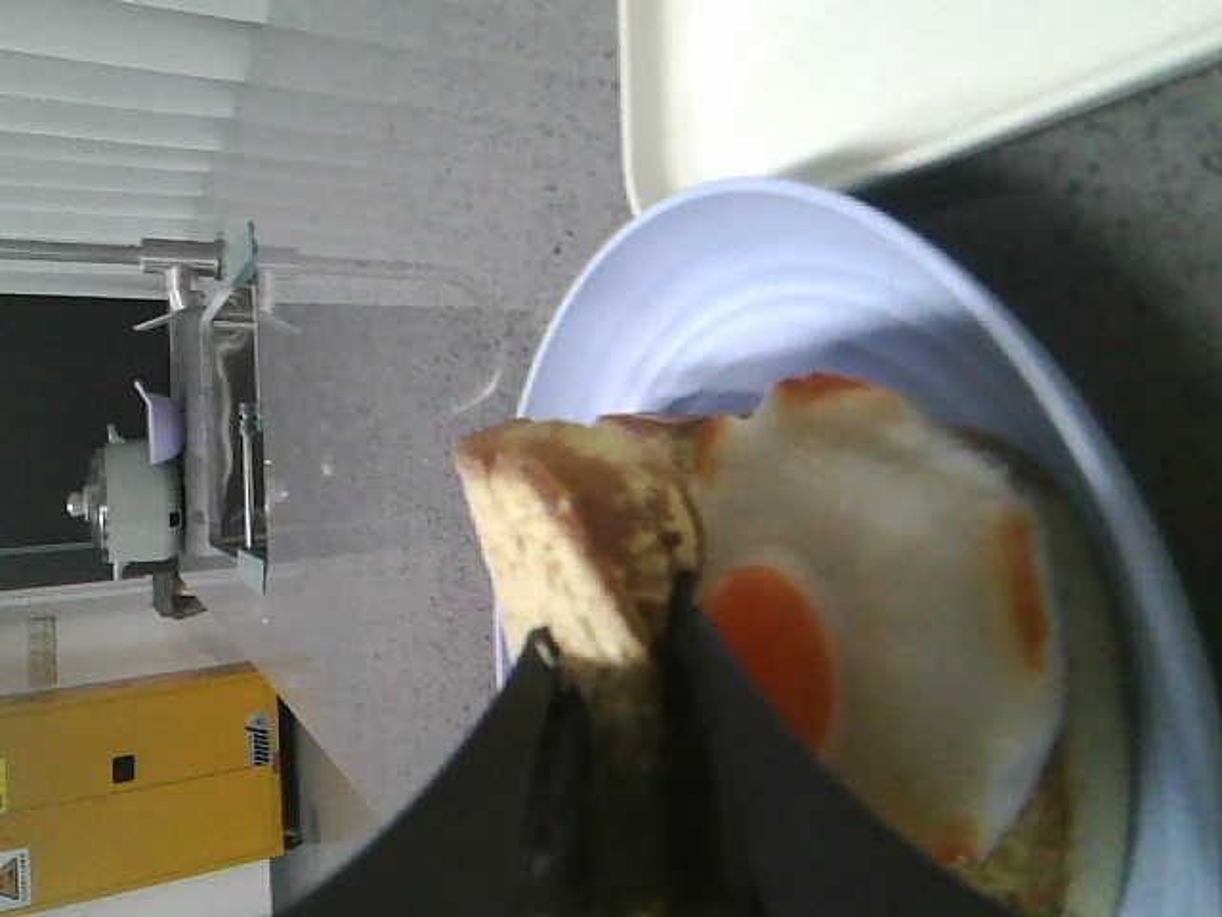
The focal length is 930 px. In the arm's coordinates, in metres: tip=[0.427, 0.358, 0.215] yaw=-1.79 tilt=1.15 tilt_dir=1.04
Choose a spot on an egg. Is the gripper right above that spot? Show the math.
Egg: pixel (879, 631)
Going straight down, the gripper lands at: (1005, 620)
Error right in the image ≈ 0.015 m (measured in the arm's xy plane; from this camera angle, the point appears left of the landing spot)
Error up in the image ≈ 0.007 m
Image right, in the arm's axes = (cos(yaw), sin(yaw)) = (cos(-1.79), sin(-1.79)) = (-0.217, -0.976)
Image up, in the arm's axes = (-sin(yaw), cos(yaw)) = (0.976, -0.217)
Move = error right × image right + error up × image up = 0.015 × (-0.217, -0.976) + 0.007 × (0.976, -0.217) = (0.004, -0.016) m
Target = tip + move = (0.427, 0.358) + (0.004, -0.016) = (0.431, 0.342) m
Length of the move = √(0.004² + (-0.016)²) = 0.016 m
Lined up (within 0.02 m)? 0.016 < 0.02, so yes
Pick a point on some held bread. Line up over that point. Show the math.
Held bread: pixel (575, 547)
Going straight down, the gripper lands at: (1005, 620)
Error right in the image ≈ 0.016 m (measured in the arm's xy plane; from this camera angle, the point appears left of the landing spot)
Error up in the image ≈ 0.023 m
Image right, in the arm's axes = (cos(yaw), sin(yaw)) = (cos(-1.79), sin(-1.79)) = (-0.217, -0.976)
Image up, in the arm's axes = (-sin(yaw), cos(yaw)) = (0.976, -0.217)
Move = error right × image right + error up × image up = 0.016 × (-0.217, -0.976) + 0.023 × (0.976, -0.217) = (0.019, -0.021) m
Target = tip + move = (0.427, 0.358) + (0.019, -0.021) = (0.446, 0.337) m
Length of the move = √(0.019² + (-0.021)²) = 0.028 m
Lined up to begin with (within 0.02 m)? 0.028 ≥ 0.02, so no
